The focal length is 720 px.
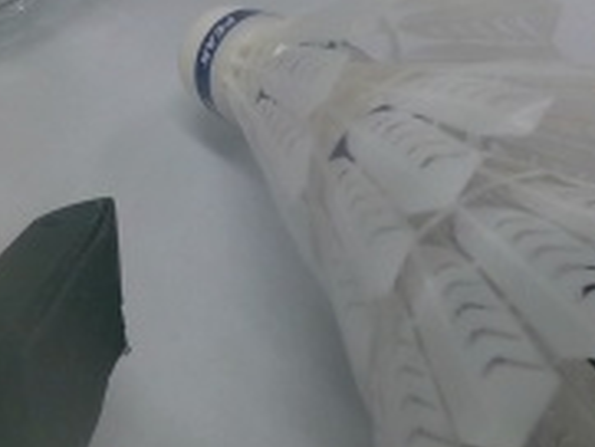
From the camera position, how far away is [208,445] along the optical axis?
12.6cm

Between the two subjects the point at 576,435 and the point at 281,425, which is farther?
the point at 281,425

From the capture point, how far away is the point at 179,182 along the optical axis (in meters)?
0.162

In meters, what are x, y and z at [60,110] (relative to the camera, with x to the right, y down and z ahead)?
(-0.061, -0.029, 0.183)

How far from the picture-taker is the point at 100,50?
195mm

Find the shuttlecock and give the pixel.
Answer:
(445, 215)

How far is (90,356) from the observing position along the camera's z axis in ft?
0.282

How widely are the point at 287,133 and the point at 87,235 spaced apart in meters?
0.033

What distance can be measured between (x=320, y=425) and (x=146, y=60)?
11.1 centimetres

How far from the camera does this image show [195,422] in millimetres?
129

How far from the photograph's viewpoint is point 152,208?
0.159 metres

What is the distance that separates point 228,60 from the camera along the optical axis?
14.8cm

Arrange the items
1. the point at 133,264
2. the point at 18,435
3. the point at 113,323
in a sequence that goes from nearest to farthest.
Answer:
the point at 18,435, the point at 113,323, the point at 133,264

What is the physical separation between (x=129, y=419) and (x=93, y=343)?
4.9cm

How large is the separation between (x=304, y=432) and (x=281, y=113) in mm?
55

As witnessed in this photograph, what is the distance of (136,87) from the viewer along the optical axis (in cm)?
18.3

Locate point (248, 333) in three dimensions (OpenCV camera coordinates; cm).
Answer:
(-0.9, 2.1, 13.8)
